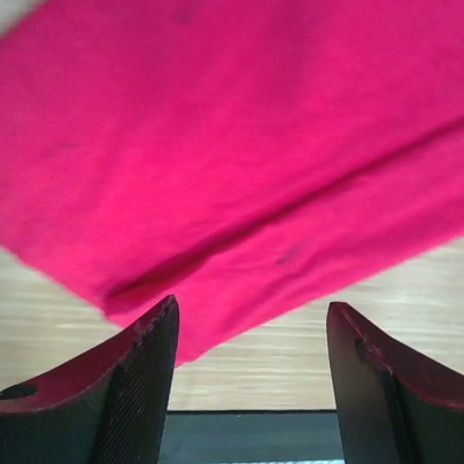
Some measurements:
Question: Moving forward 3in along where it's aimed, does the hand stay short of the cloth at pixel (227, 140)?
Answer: yep

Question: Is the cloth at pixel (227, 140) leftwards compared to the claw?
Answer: yep

